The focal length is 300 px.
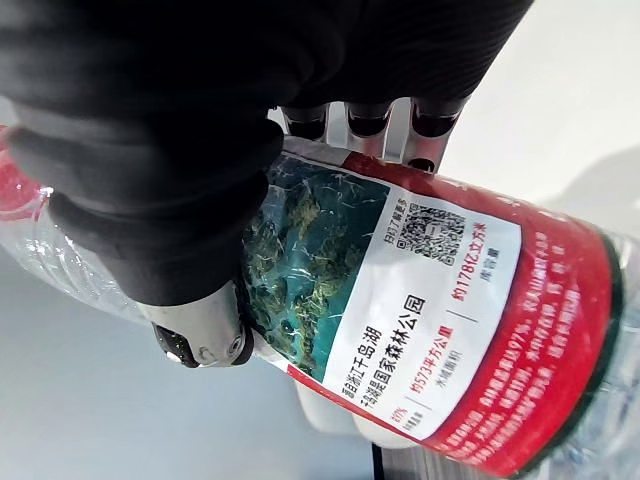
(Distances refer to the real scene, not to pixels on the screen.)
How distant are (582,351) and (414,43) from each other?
77mm

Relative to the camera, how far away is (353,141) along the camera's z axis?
0.150 m

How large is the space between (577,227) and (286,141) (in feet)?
0.286

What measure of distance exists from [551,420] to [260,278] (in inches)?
3.13

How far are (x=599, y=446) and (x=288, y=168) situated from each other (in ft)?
0.340

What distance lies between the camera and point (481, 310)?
7.3cm

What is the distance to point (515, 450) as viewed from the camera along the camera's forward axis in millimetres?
76

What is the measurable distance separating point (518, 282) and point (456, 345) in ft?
0.071

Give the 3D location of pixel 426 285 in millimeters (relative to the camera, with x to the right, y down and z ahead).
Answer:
(29, 9, 76)

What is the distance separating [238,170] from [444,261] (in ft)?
0.183

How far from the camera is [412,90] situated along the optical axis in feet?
0.252

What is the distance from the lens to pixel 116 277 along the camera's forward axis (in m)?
0.064

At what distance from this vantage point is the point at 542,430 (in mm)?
71

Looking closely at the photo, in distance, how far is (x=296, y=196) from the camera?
0.279 ft

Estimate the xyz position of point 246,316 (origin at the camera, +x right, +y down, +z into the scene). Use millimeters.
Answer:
(-20, 20, 94)

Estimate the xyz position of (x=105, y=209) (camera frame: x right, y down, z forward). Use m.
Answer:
(-0.035, -0.007, 0.051)

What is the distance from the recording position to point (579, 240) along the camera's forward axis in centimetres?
7.8

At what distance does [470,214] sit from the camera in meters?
0.081
